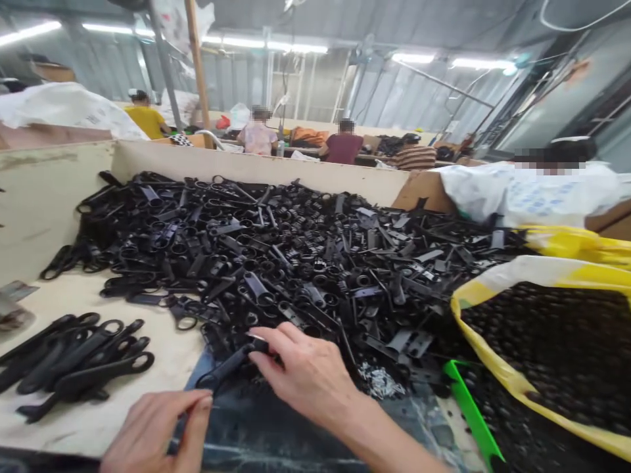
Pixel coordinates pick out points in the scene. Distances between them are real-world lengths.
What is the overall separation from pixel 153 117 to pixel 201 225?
2.535 meters

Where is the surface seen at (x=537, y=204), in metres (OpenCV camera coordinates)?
(0.503, -0.098, 0.552)

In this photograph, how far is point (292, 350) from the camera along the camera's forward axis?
23.7cm

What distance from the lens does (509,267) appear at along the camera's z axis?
0.371 metres

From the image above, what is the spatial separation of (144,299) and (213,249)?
0.175 metres

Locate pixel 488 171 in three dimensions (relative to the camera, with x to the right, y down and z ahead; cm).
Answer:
(42.3, -21.7, 57.9)

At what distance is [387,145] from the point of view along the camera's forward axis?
114.11 inches

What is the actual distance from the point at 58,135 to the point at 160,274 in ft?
1.810

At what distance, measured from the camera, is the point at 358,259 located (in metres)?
0.470

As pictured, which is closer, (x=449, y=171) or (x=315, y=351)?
(x=315, y=351)

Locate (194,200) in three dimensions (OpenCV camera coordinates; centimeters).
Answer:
(-29.9, -11.8, 47.1)

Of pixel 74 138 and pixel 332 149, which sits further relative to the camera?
pixel 332 149

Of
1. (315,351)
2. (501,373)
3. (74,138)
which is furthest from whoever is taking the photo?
(74,138)

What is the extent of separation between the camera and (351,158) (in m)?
2.206

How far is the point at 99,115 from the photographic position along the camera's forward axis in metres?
0.492

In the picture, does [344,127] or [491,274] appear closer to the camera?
[491,274]

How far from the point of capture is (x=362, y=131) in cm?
293.6

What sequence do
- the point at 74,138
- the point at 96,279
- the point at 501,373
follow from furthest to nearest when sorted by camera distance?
the point at 74,138 > the point at 96,279 > the point at 501,373

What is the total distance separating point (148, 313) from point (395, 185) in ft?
2.218

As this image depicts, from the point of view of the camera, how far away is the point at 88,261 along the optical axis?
392 millimetres

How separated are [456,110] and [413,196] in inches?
119.38

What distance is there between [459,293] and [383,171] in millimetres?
390

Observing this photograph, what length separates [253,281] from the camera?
37.5 centimetres
